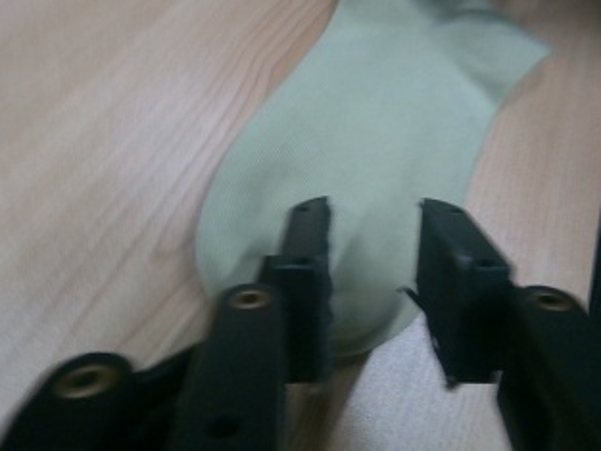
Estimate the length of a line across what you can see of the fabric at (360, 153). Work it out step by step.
Real span: about 7.4 cm
Edge pixels: (265, 106), (461, 203)
Span in pixels = sqrt((461 - 265)^2 + (203 - 106)^2) = 219 px
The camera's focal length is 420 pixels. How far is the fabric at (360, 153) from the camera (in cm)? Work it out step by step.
Depth = focal length * real span / span in pixels = 420 * 7.4 / 219 = 14.2 cm
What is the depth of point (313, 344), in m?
0.074
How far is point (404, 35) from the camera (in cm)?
17.1
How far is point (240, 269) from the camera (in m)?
0.100
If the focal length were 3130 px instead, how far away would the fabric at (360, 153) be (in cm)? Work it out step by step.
Depth = focal length * real span / span in pixels = 3130 * 7.4 / 219 = 105.8 cm
